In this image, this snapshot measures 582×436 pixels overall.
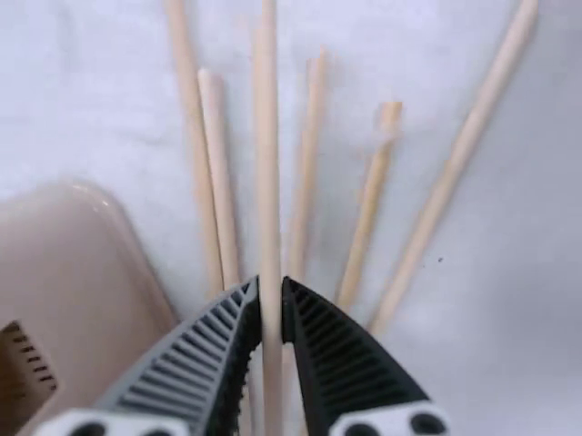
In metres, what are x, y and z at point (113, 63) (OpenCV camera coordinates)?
(-0.060, -0.053, 0.140)

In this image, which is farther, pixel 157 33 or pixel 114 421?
pixel 157 33

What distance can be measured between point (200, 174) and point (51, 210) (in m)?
0.051

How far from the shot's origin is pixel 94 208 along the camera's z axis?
0.155 m

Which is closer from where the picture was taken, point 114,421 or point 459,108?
point 114,421

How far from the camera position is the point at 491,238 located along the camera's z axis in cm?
14.4

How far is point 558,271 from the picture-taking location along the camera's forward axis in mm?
144

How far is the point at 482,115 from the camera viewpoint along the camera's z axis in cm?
13.1

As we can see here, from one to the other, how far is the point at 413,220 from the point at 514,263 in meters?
0.039

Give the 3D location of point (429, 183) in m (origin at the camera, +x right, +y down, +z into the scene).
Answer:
(0.047, -0.012, 0.140)

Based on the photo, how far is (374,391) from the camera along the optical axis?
0.086 metres

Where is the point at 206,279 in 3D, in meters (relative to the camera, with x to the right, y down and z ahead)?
(-0.034, 0.024, 0.165)

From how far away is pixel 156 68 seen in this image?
0.139 meters

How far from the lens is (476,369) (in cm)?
16.1

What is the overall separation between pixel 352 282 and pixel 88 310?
0.302ft

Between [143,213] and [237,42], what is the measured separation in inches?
2.83

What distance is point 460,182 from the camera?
0.139m

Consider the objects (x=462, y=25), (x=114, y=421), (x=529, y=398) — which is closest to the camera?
(x=114, y=421)

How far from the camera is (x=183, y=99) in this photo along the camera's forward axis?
14.2 centimetres

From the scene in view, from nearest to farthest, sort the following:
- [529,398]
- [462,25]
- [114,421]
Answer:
[114,421] < [462,25] < [529,398]

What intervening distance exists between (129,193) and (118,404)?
0.092 metres

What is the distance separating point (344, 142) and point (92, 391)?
0.112 metres
